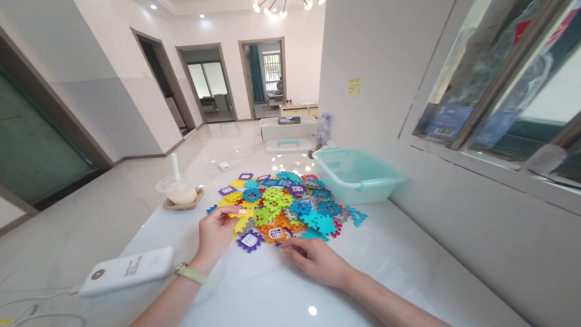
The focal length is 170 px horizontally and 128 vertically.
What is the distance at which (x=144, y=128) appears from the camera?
2106 millimetres

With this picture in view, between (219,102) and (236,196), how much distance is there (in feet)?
24.030

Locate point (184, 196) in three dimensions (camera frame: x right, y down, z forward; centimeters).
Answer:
(-31.4, 13.0, 46.9)

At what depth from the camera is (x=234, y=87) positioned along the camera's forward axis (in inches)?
144.77

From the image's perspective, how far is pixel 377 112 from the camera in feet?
2.103

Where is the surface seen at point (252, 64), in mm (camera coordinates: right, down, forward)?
(-1374, -4760, 5734)

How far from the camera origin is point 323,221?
1.443ft

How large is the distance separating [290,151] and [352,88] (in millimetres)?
447

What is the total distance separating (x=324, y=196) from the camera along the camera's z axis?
20.83 inches

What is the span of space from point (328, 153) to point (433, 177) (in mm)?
300

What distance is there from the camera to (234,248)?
0.395 meters

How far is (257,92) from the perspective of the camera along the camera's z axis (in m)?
6.806

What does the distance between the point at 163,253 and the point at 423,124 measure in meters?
0.701

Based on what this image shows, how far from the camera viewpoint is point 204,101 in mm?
6178

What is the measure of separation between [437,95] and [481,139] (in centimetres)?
13.7

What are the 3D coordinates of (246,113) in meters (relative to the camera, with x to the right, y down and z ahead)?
(-1.126, -1.681, 4.078)

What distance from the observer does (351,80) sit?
620 millimetres

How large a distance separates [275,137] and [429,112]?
2.486ft
